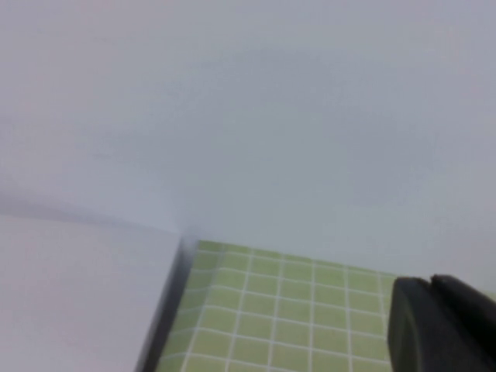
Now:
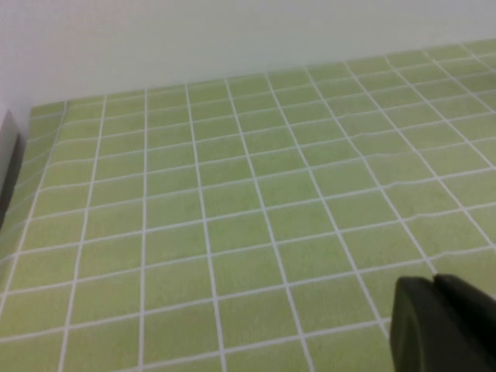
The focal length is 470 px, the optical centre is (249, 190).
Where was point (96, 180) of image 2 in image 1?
[238, 327]
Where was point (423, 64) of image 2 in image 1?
out of view
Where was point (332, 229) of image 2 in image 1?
out of view
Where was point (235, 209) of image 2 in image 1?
out of view
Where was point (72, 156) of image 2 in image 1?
[224, 296]
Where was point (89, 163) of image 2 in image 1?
[235, 307]
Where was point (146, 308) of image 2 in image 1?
out of view
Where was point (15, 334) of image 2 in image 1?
out of view
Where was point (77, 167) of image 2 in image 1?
[226, 308]
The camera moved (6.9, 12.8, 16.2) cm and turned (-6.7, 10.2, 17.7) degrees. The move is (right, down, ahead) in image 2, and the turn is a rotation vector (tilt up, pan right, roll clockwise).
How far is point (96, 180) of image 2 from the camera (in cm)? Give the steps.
Match in image 1: (238, 327)
Lens distortion: small
Corrected for the turn = (238, 327) rotated by (6.7, -10.2, -17.7) degrees = (189, 281)
Shift in y = 281 - 180 = 101 px
Pixels from centre = 281 - 190 = 91 px
Depth = (focal length * move down - pixels from centre * move ahead) / shift = (470 * 12.8 - 91 * 16.2) / 101 = (6016 - 1474.2) / 101 = 4541.8 / 101 = 45.0 cm
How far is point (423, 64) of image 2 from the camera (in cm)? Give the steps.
Match in image 1: out of view, so can't triangulate
Estimated depth: about 57.7 cm
